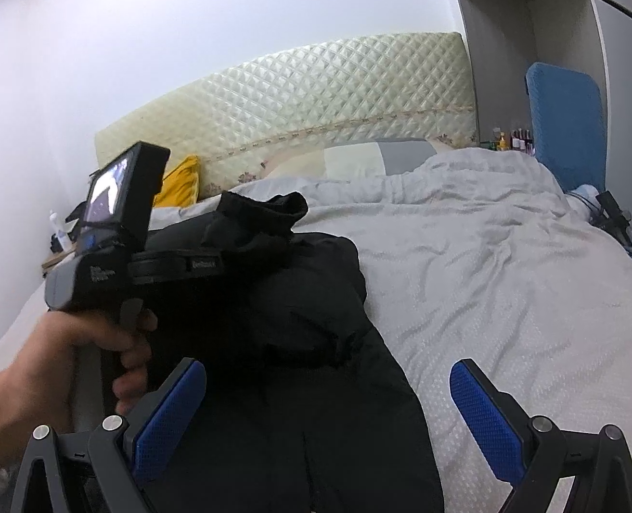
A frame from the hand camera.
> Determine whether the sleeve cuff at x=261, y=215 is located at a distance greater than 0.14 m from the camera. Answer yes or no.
yes
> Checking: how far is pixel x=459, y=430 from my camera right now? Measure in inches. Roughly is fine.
8 in
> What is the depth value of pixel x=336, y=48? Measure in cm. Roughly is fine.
93 cm
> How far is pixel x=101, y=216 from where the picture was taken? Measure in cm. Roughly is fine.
16 cm
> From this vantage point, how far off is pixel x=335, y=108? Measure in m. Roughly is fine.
1.04 m
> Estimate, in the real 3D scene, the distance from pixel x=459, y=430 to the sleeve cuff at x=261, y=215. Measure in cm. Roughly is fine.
27 cm
